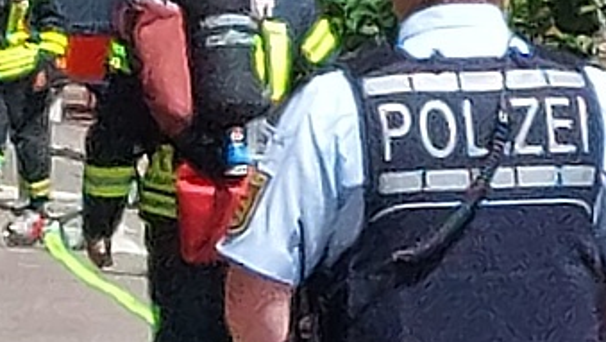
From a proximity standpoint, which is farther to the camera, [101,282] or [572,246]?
[101,282]

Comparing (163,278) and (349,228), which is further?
(163,278)

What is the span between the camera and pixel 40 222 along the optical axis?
1517cm

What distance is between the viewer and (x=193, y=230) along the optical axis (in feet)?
23.1

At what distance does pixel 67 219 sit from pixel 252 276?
9999 mm

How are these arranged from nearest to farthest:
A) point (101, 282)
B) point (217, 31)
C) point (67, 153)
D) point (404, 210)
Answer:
point (404, 210) → point (217, 31) → point (101, 282) → point (67, 153)

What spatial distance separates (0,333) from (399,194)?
7980mm

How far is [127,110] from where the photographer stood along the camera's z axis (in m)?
7.43

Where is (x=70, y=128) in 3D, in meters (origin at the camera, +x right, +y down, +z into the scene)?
(-1.87, -0.34, 23.50)

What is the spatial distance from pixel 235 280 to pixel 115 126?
120 inches

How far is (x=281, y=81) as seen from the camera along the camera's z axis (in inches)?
281

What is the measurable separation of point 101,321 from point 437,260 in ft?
27.9

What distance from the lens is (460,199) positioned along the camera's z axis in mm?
4393

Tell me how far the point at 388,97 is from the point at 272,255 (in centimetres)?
29

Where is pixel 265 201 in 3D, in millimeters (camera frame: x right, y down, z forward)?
(-57, 46, 4418)

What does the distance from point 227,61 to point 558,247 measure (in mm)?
2600

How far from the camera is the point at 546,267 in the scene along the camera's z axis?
14.6 feet

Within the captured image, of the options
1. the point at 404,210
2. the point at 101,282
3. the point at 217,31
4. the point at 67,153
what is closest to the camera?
the point at 404,210

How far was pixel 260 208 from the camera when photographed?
443 cm

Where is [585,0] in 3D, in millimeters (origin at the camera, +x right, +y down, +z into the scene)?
(1189, -715, 12375)

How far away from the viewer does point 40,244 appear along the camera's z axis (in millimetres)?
15090

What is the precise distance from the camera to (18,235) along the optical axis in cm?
1504

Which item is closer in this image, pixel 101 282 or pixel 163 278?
pixel 163 278
